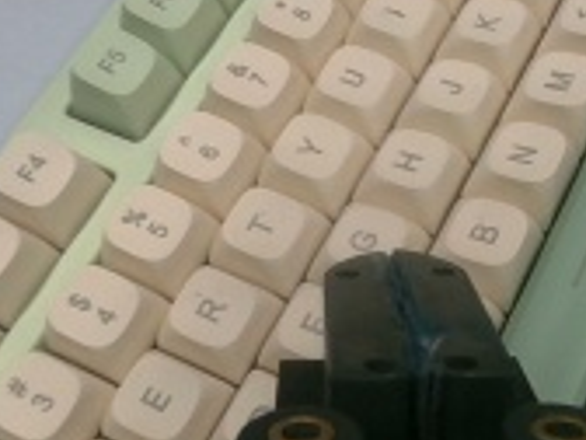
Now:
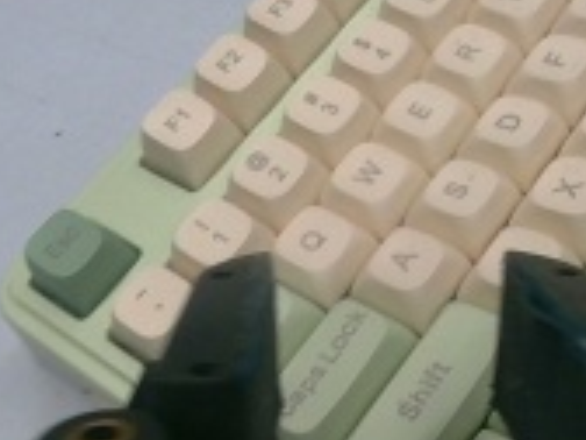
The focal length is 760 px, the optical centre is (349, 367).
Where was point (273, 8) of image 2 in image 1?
out of view
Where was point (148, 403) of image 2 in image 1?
on the gripper
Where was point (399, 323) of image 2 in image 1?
out of view
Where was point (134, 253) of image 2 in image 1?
out of view
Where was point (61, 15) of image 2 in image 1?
out of view
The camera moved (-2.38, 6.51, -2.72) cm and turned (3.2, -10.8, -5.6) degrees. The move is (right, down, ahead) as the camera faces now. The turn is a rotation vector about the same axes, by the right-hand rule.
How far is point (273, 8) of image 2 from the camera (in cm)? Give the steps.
In image 1: out of view, so can't triangulate
Depth by eye ~ 17.8 cm
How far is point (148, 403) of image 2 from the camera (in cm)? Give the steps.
In image 1: it moves with the camera, so can't triangulate
Depth by eye ~ 8.0 cm
